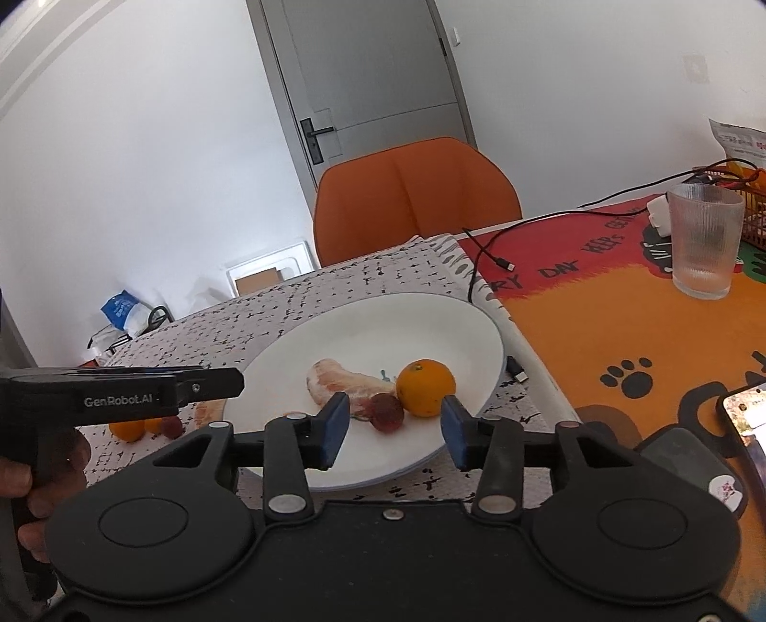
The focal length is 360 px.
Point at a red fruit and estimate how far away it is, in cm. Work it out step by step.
Location: (387, 411)
Edges: (383, 393), (390, 432)
Span in the image = √((390 - 383)² + (432 - 393)²) = 40 px
Physical span ≈ 2.6 cm
Distance from the camera = focal length × physical span / span in the image = 360 × 2.6 / 40 = 23.4 cm
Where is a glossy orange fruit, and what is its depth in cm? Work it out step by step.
Location: (424, 383)
Edges: (407, 410), (441, 363)
Span in the image = √((441 - 407)² + (410 - 363)²) = 58 px
Physical span ≈ 3.7 cm
Distance from the camera = focal length × physical span / span in the image = 360 × 3.7 / 58 = 23.0 cm
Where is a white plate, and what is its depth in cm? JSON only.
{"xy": [371, 335], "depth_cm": 31.6}
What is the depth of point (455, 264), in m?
0.433
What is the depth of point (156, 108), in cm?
132.4
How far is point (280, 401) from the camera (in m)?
0.271
